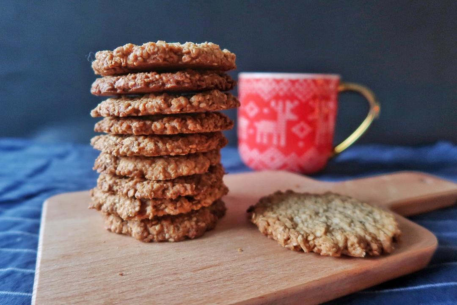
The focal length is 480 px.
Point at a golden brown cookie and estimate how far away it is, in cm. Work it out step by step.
Position in the image: (326, 224)
Edges: (247, 211), (400, 234)
Span in pixels = sqrt((400 - 247)**2 + (234 - 211)**2) = 155 px
Physical span ~ 8.6 cm
Depth = focal length * physical span / span in pixels = 480 * 8.6 / 155 = 26.6 cm
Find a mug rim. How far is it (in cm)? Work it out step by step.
Position in the image: (286, 75)
Edges: (238, 74), (340, 76)
Span in pixels = sqrt((340 - 238)**2 + (76 - 74)**2) = 102 px
Physical span ~ 8.3 cm
Depth = focal length * physical span / span in pixels = 480 * 8.3 / 102 = 39.1 cm
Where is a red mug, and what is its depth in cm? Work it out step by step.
Position in the image: (293, 120)
Edges: (238, 127), (380, 108)
Span in pixels = sqrt((380 - 238)**2 + (127 - 108)**2) = 143 px
Physical span ~ 11.9 cm
Depth = focal length * physical span / span in pixels = 480 * 11.9 / 143 = 39.9 cm
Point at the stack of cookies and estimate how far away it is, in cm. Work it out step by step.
Position in the image: (162, 138)
Edges: (155, 240), (167, 44)
Span in pixels = sqrt((167 - 155)**2 + (240 - 44)**2) = 196 px
Physical span ~ 10.9 cm
Depth = focal length * physical span / span in pixels = 480 * 10.9 / 196 = 26.7 cm
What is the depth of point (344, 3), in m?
0.487
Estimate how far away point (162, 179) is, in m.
0.260
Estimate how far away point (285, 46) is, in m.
0.502
